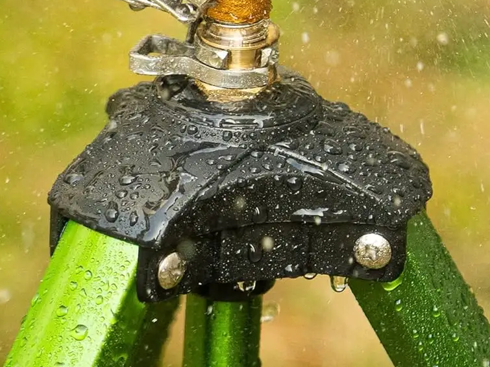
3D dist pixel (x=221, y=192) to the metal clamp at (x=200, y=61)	4.4cm.
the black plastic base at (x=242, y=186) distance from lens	49.8cm.
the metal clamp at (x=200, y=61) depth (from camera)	52.4cm.
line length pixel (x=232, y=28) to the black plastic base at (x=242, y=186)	4.6cm.
